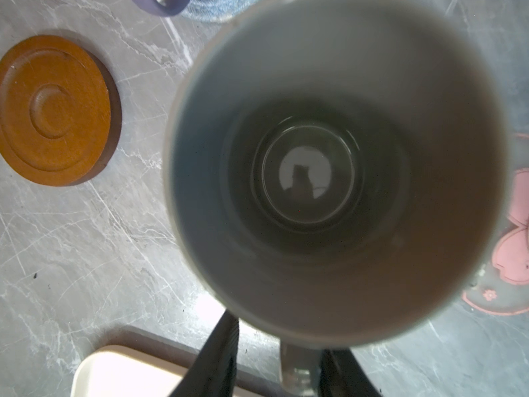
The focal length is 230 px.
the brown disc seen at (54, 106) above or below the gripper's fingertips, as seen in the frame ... Above
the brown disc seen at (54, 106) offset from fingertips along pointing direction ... 13.2 centimeters
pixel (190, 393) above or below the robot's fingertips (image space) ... Below
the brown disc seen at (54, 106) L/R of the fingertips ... Left
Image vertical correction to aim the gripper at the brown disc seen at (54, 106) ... Up
